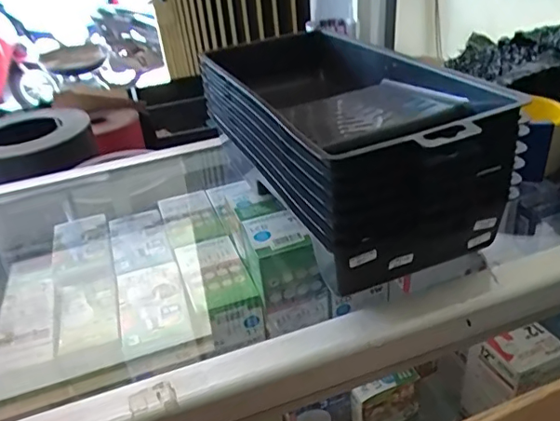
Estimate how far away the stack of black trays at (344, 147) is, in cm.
48.6
